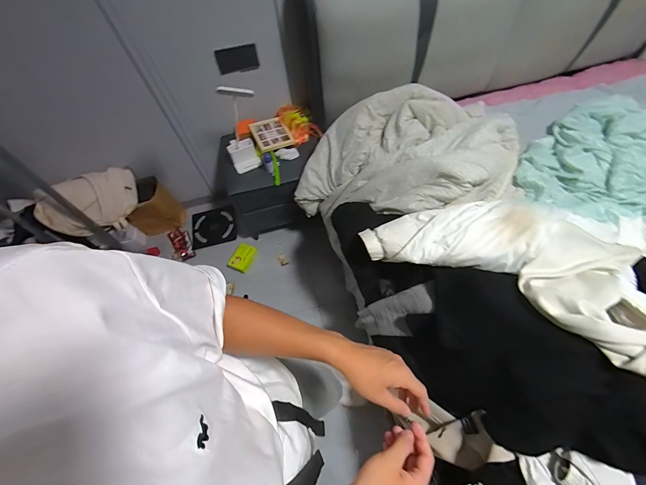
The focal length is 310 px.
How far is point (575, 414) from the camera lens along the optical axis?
0.616m

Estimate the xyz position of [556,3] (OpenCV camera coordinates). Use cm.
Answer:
(103.0, -105.5, 134.8)

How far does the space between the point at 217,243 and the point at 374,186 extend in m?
1.098

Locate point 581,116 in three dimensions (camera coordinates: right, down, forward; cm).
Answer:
(115.9, -56.5, 136.8)

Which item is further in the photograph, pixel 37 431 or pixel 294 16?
pixel 294 16

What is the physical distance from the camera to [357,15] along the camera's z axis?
4.139 ft

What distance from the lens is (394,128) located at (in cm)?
121.2

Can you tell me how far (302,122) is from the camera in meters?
1.576

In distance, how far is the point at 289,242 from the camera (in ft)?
5.958

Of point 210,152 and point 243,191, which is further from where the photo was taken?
point 210,152

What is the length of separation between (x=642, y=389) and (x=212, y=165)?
73.56 inches

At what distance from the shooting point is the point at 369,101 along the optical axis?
1251 millimetres

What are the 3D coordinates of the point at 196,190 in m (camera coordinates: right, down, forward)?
(-0.800, -0.327, 1.937)

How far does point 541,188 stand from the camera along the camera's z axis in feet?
3.924

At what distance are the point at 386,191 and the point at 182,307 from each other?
94.1 cm

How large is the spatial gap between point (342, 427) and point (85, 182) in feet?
5.763

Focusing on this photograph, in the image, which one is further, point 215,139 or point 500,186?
point 215,139

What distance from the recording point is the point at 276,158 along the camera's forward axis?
5.044 ft

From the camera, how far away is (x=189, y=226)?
6.240 ft

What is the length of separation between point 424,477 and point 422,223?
2.251 feet

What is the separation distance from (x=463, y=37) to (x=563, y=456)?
156.4cm

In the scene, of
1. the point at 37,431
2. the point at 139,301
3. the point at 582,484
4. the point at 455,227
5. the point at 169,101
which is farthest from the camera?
the point at 169,101

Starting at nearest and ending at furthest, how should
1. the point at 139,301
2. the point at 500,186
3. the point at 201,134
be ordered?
the point at 139,301 < the point at 500,186 < the point at 201,134
